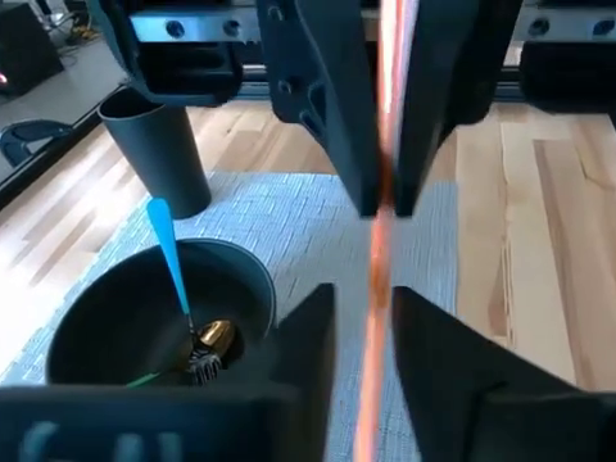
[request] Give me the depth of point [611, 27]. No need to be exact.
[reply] 131 mm
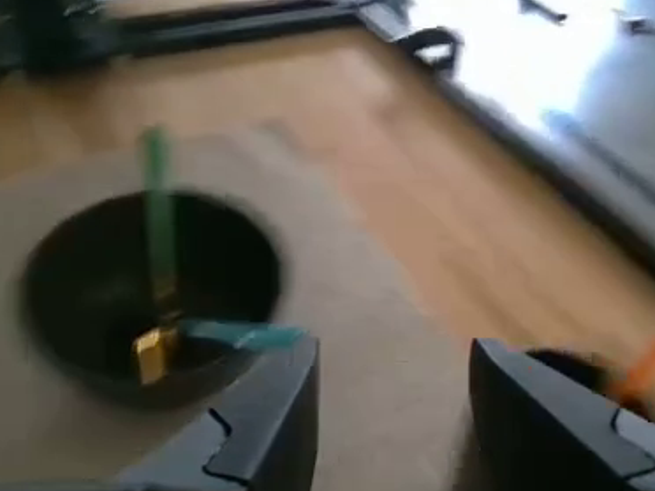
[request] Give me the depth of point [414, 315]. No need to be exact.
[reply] 408 mm
